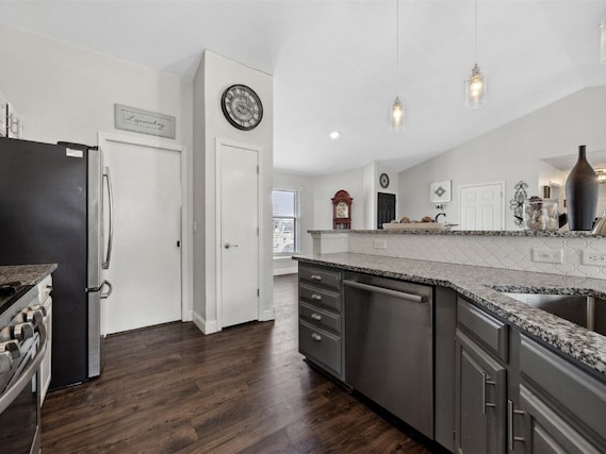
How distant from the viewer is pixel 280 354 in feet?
7.80

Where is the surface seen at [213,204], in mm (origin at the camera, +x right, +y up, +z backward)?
(-946, 235, -2878)

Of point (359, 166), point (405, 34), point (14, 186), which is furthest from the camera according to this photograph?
point (359, 166)

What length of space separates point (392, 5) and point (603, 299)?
2813 mm

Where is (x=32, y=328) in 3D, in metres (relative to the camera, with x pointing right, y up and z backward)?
(-0.97, -0.36, -0.96)

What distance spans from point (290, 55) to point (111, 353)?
340 cm

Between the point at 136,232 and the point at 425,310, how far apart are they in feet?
9.38

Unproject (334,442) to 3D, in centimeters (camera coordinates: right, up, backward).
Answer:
(16, -111, -143)

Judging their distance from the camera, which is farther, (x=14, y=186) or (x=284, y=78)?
(x=284, y=78)

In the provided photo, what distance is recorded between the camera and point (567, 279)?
4.40 feet

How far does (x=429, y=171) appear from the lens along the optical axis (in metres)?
6.74

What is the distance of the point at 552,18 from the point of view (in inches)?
122

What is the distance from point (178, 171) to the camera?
316 centimetres

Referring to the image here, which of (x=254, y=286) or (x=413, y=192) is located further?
(x=413, y=192)

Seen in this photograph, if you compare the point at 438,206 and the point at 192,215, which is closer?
the point at 192,215

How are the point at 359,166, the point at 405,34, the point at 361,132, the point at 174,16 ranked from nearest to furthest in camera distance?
the point at 174,16
the point at 405,34
the point at 361,132
the point at 359,166

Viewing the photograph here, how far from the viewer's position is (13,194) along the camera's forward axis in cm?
162

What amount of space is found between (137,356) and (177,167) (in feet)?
6.52

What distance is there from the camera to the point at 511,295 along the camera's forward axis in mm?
1213

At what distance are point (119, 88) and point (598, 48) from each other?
5830mm

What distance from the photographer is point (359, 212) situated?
656 centimetres

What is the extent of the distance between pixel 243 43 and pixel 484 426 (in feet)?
11.0

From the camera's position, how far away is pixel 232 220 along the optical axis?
303 cm
